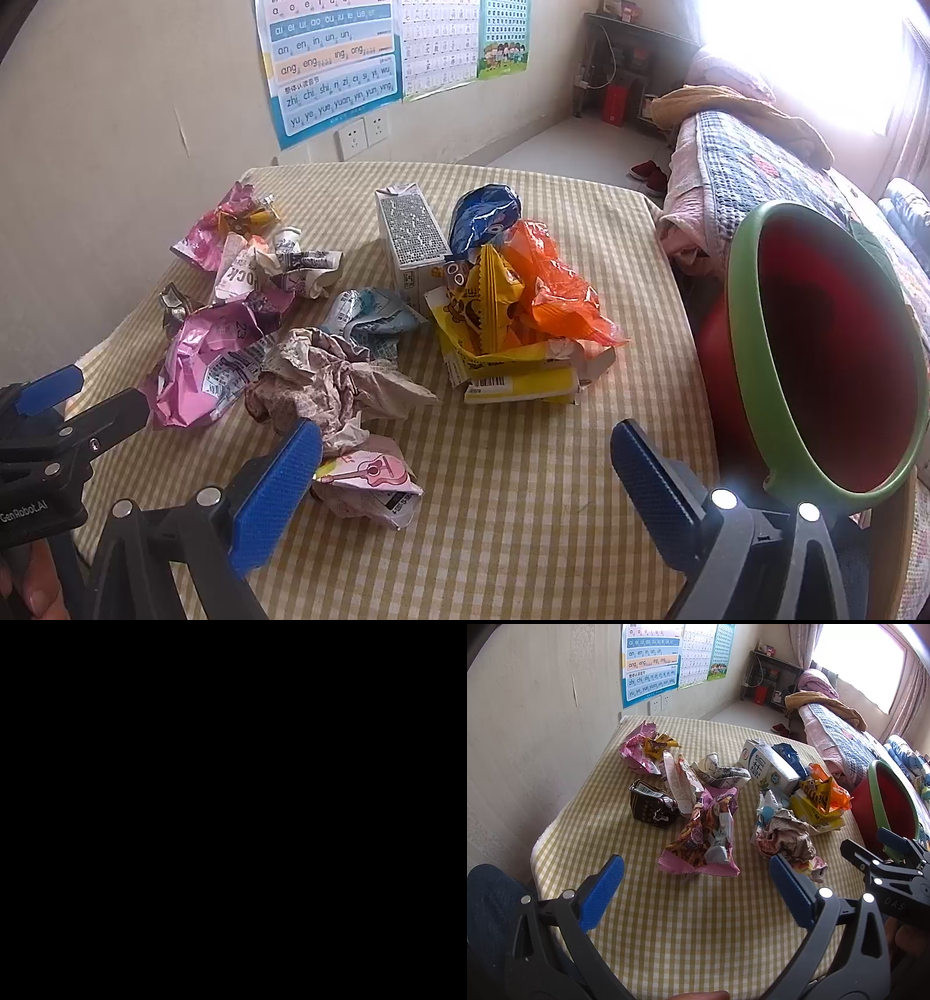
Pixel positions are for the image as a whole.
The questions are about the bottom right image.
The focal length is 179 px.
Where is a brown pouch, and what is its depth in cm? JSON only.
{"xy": [652, 809], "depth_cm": 20.5}
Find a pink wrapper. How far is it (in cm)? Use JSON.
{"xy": [701, 838], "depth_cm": 16.8}
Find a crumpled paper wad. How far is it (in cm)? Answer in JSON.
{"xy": [788, 838], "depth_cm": 16.2}
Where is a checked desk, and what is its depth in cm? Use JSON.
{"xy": [669, 928], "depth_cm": 15.0}
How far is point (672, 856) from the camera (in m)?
0.16
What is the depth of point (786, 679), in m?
1.78
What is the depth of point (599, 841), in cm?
19.8
